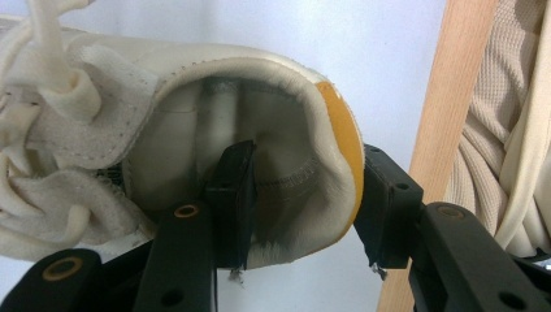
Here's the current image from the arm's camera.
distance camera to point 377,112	0.132 m.
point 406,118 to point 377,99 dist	0.018 m.
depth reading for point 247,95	0.100 m.
